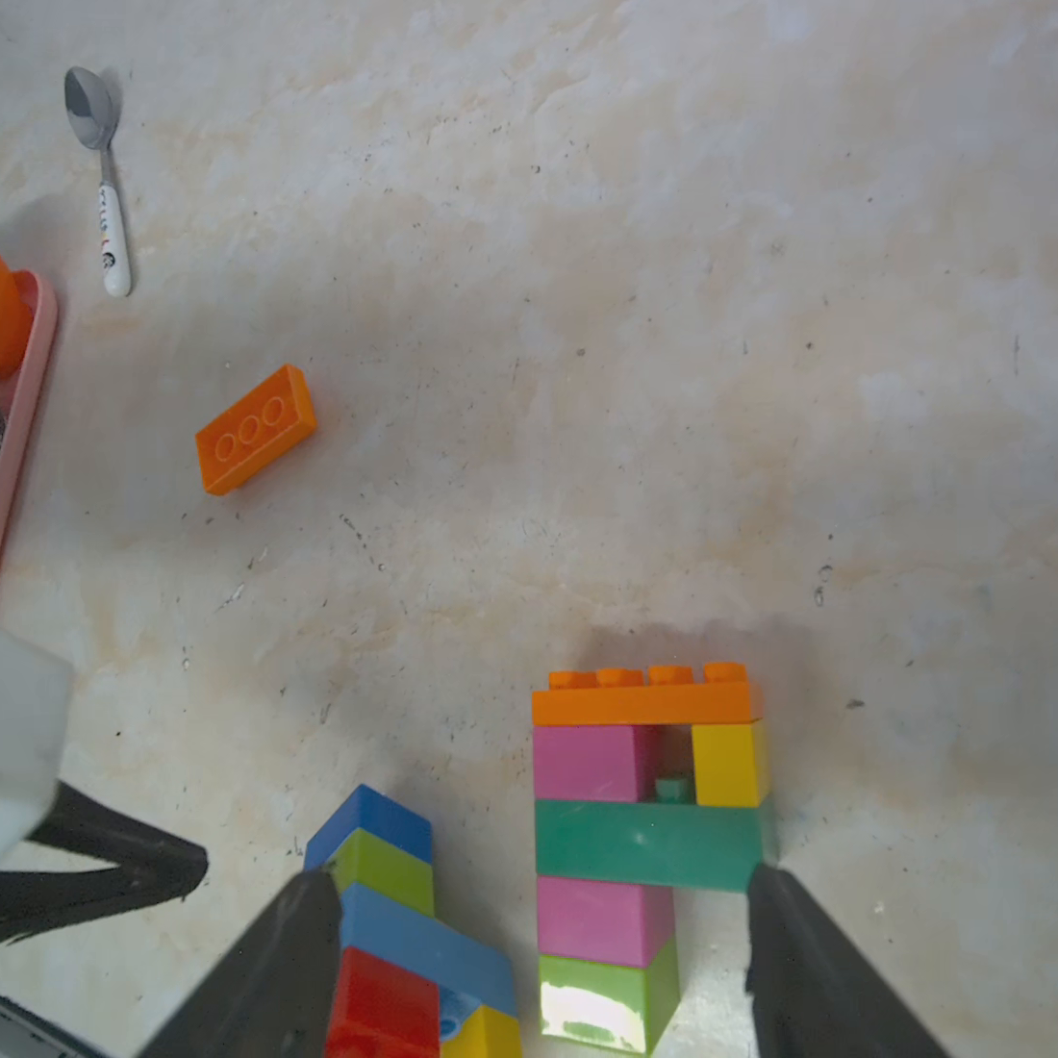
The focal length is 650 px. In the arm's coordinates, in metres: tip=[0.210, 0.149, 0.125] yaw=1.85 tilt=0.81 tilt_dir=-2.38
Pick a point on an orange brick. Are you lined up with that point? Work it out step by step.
Orange brick: at (264, 422)
Going straight down, the gripper lands at: (688, 800)
Error right in the picture ~ -0.192 m
Error up in the picture ~ 0.133 m
Picture right, in the arm's axes = (cos(yaw), sin(yaw)) = (cos(1.85), sin(1.85)) = (-0.276, 0.961)
Picture up, in the arm's axes = (-sin(yaw), cos(yaw)) = (-0.961, -0.276)
Move = error right * picture right + error up * picture up = -0.192 * (-0.276, 0.961) + 0.133 * (-0.961, -0.276) = (-0.075, -0.221) m
New position = tip + move = (0.210, 0.149) + (-0.075, -0.221) = (0.135, -0.072) m
Distance to move = sqrt((-0.075)**2 + (-0.221)**2) = 0.233 m
Lined up (within 0.02 m)? 0.233 >= 0.02, so no
